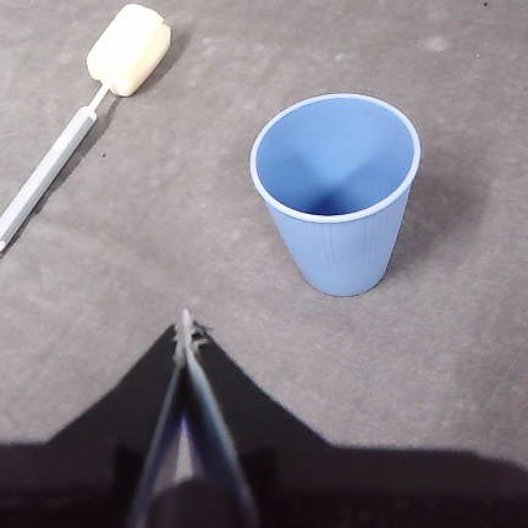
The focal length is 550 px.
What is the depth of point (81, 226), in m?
0.447
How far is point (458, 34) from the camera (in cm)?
44.2
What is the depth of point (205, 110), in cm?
47.8
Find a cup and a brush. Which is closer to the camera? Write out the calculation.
Cup: pixel (337, 186), depth ~ 34.2 cm
Brush: pixel (60, 149), depth ~ 48.7 cm
Comparison: 34.2 < 48.7
Closer to the camera: cup
